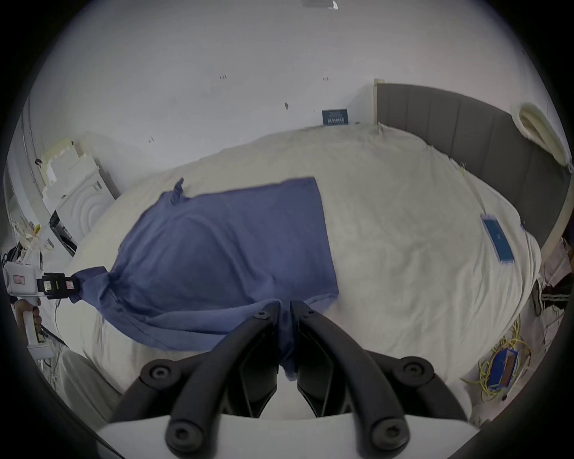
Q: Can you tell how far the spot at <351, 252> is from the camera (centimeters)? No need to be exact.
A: 28 centimeters
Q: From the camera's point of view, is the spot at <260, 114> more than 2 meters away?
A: no
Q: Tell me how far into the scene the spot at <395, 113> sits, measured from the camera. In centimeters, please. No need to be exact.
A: 65 centimeters
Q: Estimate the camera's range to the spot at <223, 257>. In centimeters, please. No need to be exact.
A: 31 centimeters
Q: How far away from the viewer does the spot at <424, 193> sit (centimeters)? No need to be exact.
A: 34 centimeters
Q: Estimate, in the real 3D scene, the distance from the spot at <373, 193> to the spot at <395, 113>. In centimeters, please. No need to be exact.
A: 71 centimeters
